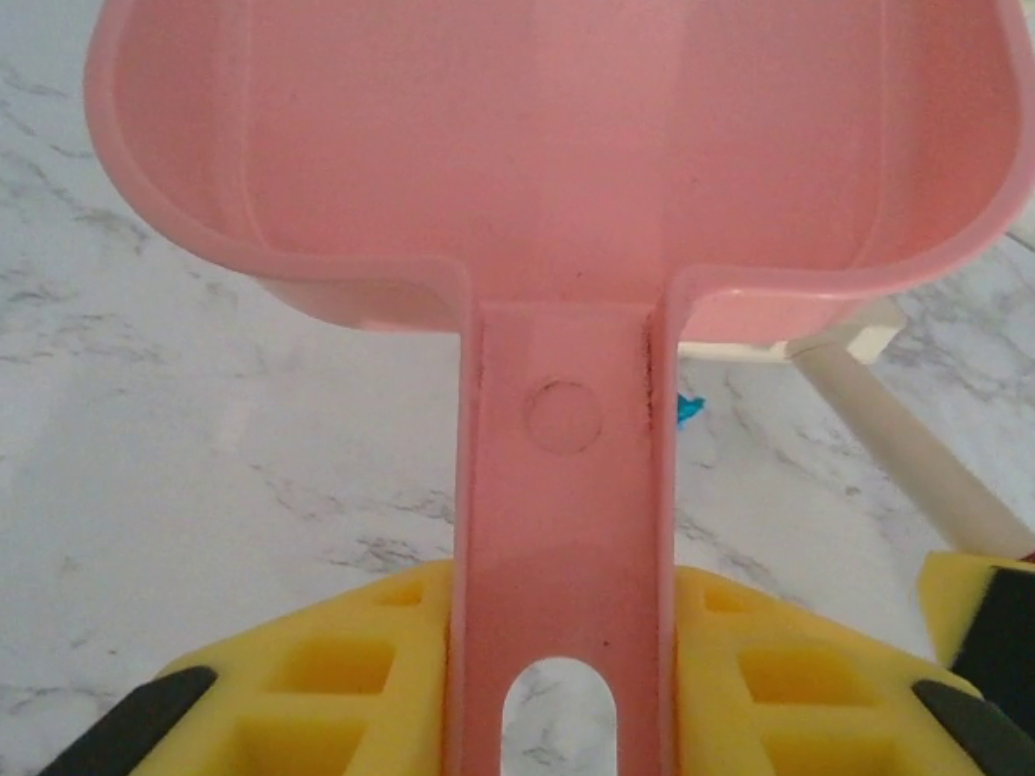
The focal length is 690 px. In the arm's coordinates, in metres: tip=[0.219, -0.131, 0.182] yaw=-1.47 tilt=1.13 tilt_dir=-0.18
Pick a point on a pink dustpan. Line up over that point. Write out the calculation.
Pink dustpan: at (578, 169)
Spot straight below the gripper: (564, 603)
Gap right in the picture ≈ -0.003 m
Gap up in the picture ≈ 0.076 m
Picture right, in the arm's axes = (cos(yaw), sin(yaw)) = (cos(-1.47), sin(-1.47)) = (0.101, -0.995)
Picture up, in the arm's axes = (-sin(yaw), cos(yaw)) = (0.995, 0.101)
Move = gap right · picture right + gap up · picture up = -0.003 · (0.101, -0.995) + 0.076 · (0.995, 0.101) = (0.075, 0.011) m
Target = tip + move = (0.219, -0.131) + (0.075, 0.011) = (0.294, -0.120) m
Length of the move = √(0.075² + 0.011²) = 0.076 m
Lined up before moving (within 0.02 m)? 0.076 ≥ 0.02, so no
